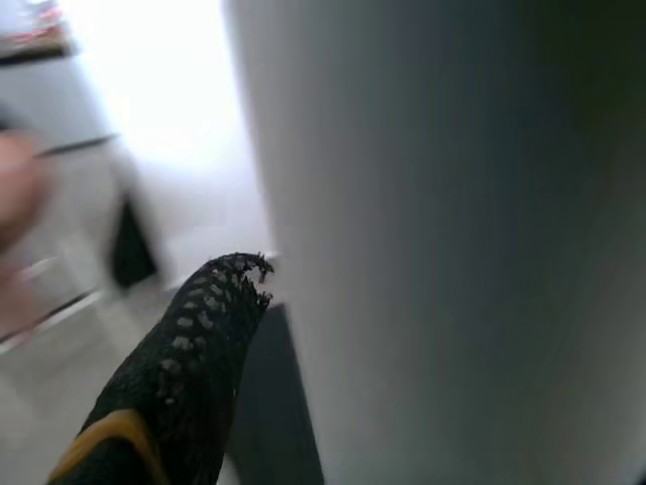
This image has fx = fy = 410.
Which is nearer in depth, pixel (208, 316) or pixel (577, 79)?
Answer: pixel (208, 316)
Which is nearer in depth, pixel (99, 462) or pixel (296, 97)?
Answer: pixel (99, 462)
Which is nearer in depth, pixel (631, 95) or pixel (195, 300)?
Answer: pixel (195, 300)
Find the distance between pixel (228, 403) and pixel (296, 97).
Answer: ~6.1 cm
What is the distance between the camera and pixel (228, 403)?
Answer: ~6.9 cm
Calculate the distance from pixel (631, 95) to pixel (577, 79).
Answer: ~1.4 cm
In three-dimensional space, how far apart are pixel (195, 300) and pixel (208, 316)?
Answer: ~0.5 cm
